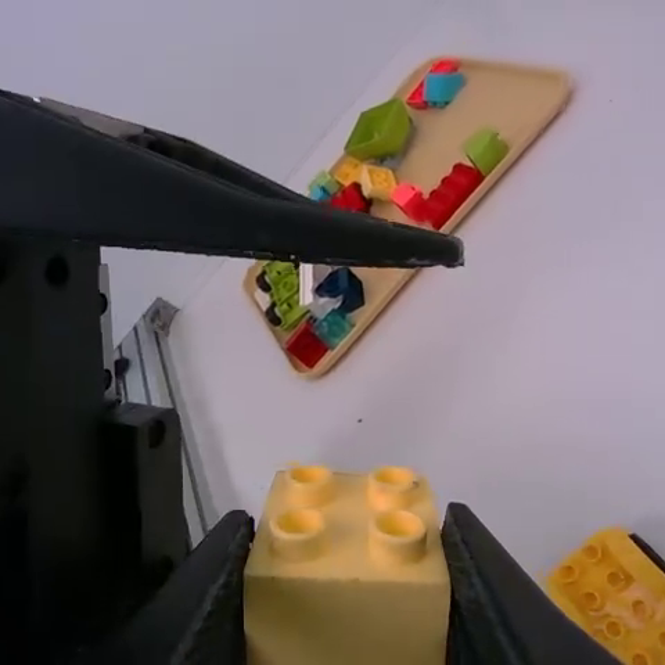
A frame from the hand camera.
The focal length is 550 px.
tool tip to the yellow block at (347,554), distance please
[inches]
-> 0.3 inches.
